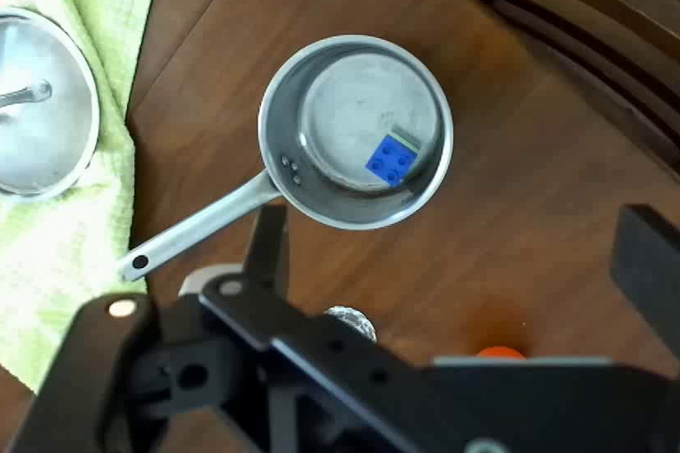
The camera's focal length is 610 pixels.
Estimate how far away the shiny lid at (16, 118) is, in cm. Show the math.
True span ~ 18.2 cm
Opposite edges: (16, 8), (16, 198)
Span in the image = 198 - 8 = 190 px
Depth = focal length * true span / span in the image = 610 * 18.2 / 190 = 58.4 cm
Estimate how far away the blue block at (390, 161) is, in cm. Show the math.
True span ~ 3.4 cm
Opposite edges: (380, 177), (403, 143)
Span in the image = sqrt((403 - 380)**2 + (177 - 143)**2) = 41 px
Depth = focal length * true span / span in the image = 610 * 3.4 / 41 = 50.6 cm
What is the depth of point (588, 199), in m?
0.520
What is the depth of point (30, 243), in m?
0.611
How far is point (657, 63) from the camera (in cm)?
50.8
